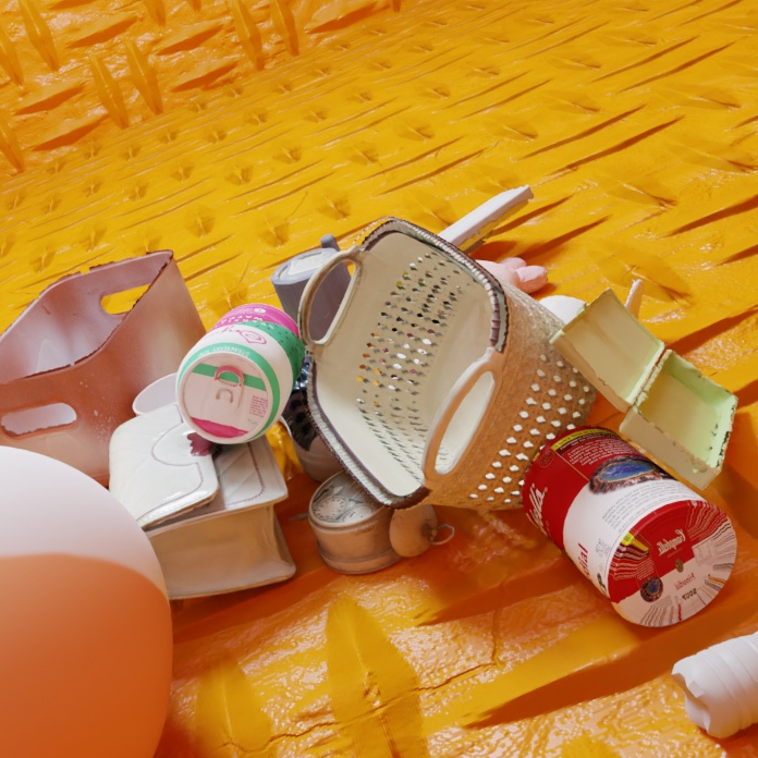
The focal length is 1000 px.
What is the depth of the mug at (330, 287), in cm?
110.4
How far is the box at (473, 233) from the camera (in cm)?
111.2
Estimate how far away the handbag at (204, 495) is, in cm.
83.4
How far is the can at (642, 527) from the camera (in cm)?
64.7
